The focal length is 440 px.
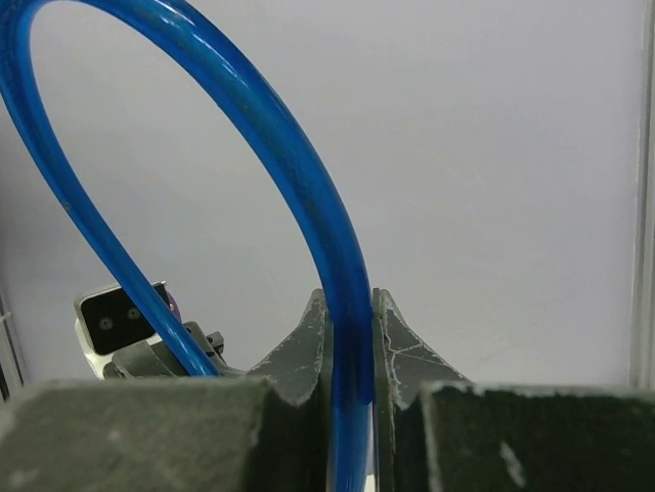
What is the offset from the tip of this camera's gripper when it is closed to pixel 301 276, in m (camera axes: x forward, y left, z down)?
(0.516, 0.047, 0.028)

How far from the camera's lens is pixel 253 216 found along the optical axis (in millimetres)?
637

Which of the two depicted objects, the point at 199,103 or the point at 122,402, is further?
the point at 199,103

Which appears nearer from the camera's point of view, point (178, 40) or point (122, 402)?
point (122, 402)

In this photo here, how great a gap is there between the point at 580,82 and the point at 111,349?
747 mm

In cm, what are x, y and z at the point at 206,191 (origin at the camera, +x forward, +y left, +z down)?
(62.0, 16.4, -7.5)

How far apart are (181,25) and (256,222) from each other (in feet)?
1.784

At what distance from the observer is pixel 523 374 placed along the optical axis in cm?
76.9

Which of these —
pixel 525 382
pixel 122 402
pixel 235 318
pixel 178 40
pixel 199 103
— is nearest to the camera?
pixel 122 402

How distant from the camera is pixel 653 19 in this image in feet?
2.201

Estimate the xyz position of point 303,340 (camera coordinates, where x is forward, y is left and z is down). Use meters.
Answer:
(0.098, 0.005, 0.021)

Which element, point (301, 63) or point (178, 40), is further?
point (301, 63)

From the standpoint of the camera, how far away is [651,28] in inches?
26.57

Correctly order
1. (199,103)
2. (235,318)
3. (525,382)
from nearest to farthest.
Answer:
(199,103) < (235,318) < (525,382)

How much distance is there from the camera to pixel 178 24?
10.0 centimetres

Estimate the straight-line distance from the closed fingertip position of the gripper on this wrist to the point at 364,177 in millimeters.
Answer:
519

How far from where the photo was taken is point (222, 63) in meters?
0.100

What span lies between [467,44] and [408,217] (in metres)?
0.270

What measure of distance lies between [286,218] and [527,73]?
435mm

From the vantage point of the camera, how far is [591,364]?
791mm

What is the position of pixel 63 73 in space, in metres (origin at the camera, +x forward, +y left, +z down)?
(0.566, 0.322, -0.212)

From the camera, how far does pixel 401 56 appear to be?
62.8 centimetres

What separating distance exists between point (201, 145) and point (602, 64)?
2.096 feet

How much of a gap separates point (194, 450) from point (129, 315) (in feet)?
1.025

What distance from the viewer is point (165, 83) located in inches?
23.07

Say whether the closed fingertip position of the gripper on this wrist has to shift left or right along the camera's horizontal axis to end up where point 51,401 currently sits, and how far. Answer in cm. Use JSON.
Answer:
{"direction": "left", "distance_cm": 3.1}

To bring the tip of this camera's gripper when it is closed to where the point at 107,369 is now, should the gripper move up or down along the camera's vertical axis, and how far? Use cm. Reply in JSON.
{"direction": "down", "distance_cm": 5.9}
